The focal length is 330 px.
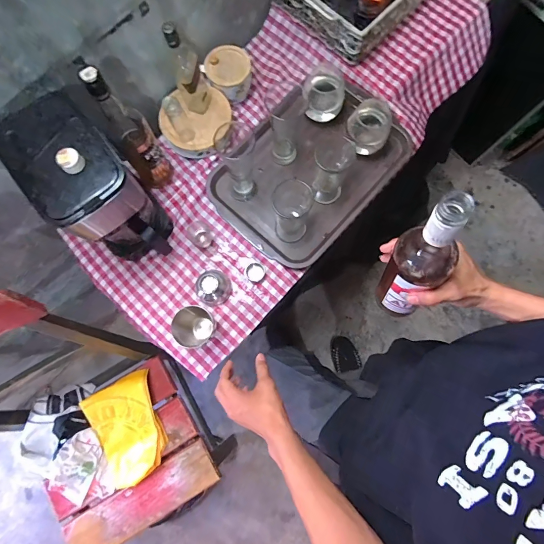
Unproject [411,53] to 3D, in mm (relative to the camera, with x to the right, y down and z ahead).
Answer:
(313, -492, 732)

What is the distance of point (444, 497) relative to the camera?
24.7 cm

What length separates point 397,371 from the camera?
1.503 ft

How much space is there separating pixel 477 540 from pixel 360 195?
0.623 metres

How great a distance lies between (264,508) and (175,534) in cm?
33.9

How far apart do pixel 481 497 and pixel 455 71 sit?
88.4 cm

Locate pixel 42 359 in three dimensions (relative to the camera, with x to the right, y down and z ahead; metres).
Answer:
(-0.704, 0.269, 0.997)

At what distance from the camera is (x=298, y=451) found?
16.57 inches

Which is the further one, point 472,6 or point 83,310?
point 83,310

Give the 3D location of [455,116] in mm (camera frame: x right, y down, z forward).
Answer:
(693, -590, 1230)

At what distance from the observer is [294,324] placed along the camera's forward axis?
1.320m

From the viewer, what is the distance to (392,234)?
1.429 metres

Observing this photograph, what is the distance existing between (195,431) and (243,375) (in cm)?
41.6

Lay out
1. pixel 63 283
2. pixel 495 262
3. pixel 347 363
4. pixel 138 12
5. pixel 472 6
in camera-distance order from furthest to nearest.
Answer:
pixel 495 262 → pixel 347 363 → pixel 63 283 → pixel 472 6 → pixel 138 12

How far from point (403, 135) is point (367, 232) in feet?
2.353

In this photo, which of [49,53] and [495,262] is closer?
[49,53]

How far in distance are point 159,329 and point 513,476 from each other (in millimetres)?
598

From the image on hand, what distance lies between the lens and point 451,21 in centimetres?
73.7

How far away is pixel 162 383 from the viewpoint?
906mm

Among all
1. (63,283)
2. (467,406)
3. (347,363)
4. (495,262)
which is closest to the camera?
(467,406)

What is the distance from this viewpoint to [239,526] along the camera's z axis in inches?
46.61

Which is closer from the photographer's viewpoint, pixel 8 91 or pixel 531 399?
pixel 531 399

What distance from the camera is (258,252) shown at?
690 mm
